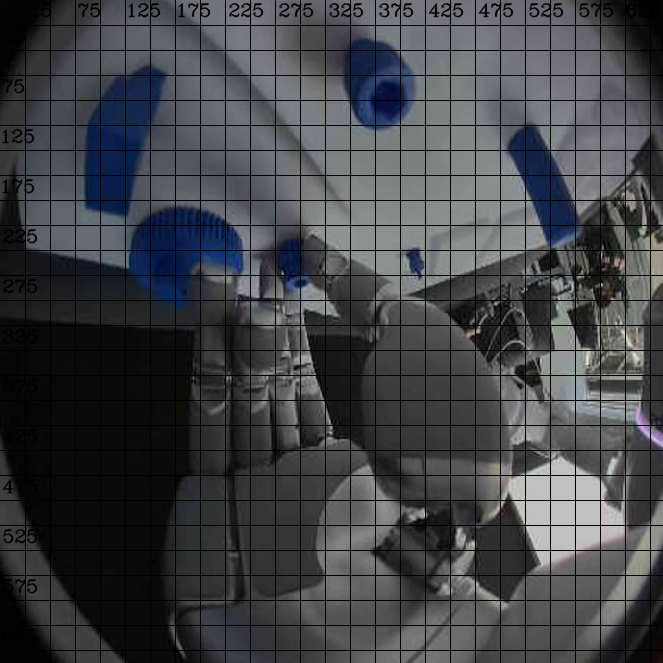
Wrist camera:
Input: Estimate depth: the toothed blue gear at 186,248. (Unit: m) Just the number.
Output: 0.071
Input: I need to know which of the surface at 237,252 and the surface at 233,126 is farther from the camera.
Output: surface at 237,252
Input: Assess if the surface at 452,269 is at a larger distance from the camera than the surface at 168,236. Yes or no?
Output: Yes
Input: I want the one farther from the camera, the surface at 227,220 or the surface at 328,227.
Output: surface at 328,227
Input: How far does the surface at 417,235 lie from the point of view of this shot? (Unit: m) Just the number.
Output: 0.141
